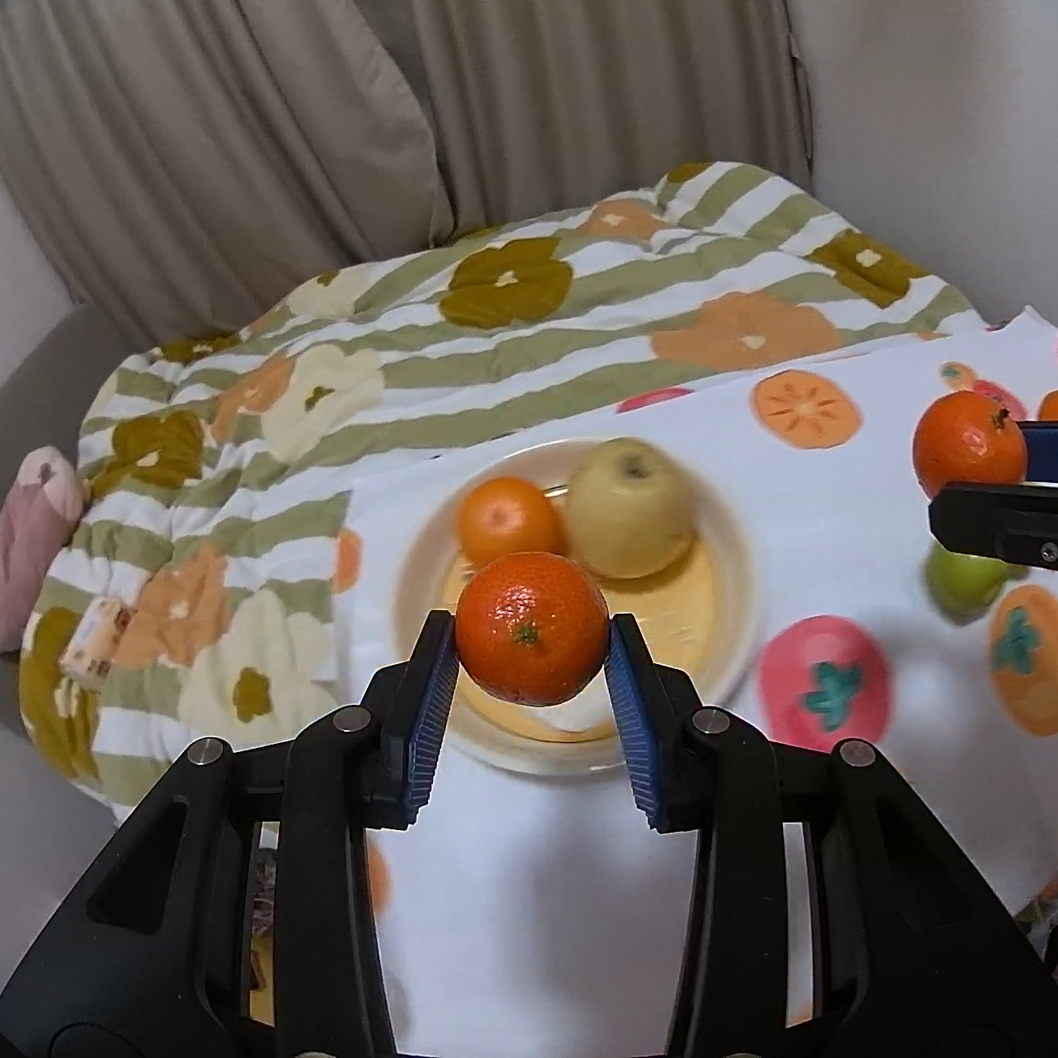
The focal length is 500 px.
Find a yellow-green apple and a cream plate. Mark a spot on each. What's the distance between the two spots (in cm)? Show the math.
Yellow-green apple: at (631, 509), depth ≈ 23.5 cm
Cream plate: at (733, 554), depth ≈ 24.6 cm
Difference in the image plane ≈ 6.3 cm
Depth difference = 24.6 − 23.5 = 1.1 cm
Distance = √(difference in the image plane² + depth difference²) = √(6.3² + 1.1²) = 6.4 cm
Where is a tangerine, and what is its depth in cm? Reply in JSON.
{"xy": [531, 627], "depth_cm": 10.4}
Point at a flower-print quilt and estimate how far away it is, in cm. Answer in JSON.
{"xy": [456, 343], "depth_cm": 81.8}
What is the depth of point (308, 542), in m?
0.638
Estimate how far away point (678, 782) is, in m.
0.068
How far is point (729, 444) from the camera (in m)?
0.321
